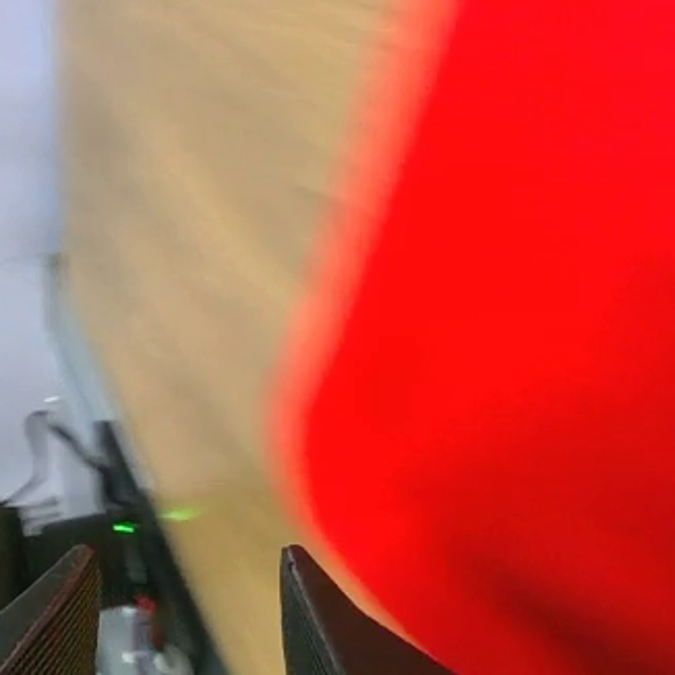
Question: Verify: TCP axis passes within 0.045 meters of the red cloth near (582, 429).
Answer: no

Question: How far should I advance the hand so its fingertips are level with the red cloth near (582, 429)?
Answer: 22 millimeters

